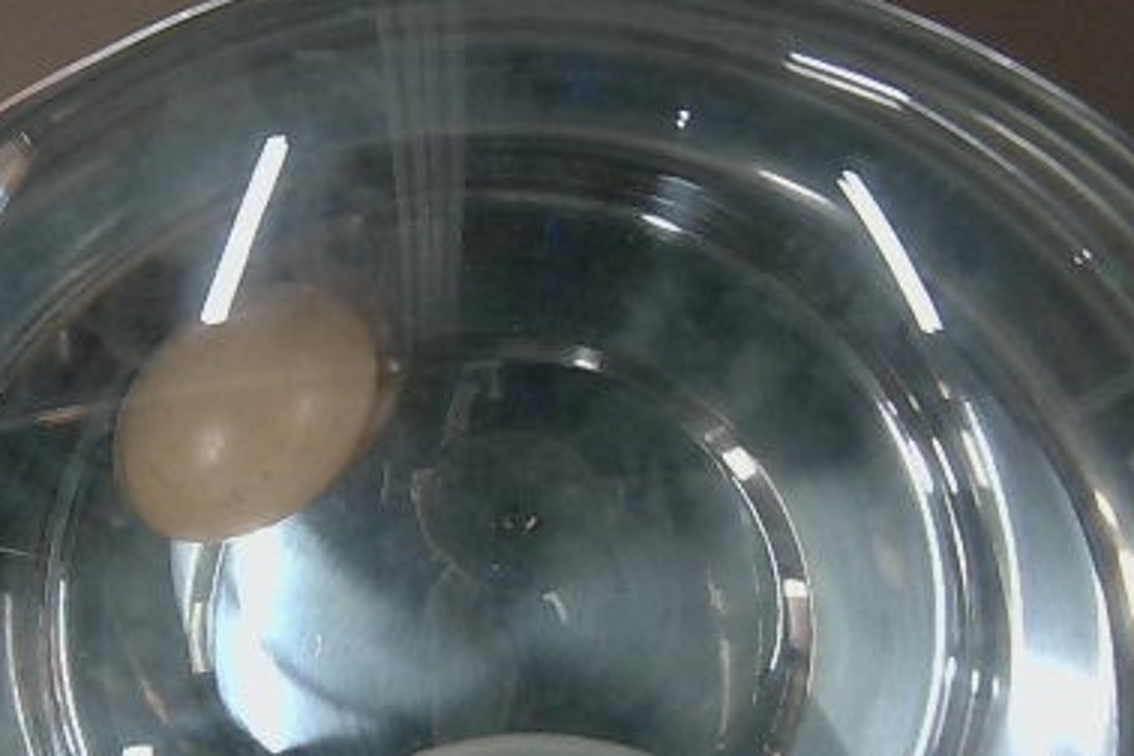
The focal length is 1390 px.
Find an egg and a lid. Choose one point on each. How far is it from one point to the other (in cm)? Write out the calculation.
Egg: pixel (247, 415), depth ~ 23.9 cm
Lid: pixel (673, 361), depth ~ 25.4 cm
Offset across the image ~ 7.7 cm
Depth offset = 25.4 - 23.9 = 1.5 cm
Total distance = sqrt(offset across the image**2 + depth offset**2) = sqrt(7.7**2 + 1.5**2) = 7.8 cm
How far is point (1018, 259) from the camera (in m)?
0.199
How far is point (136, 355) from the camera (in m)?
0.225
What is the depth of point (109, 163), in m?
0.195
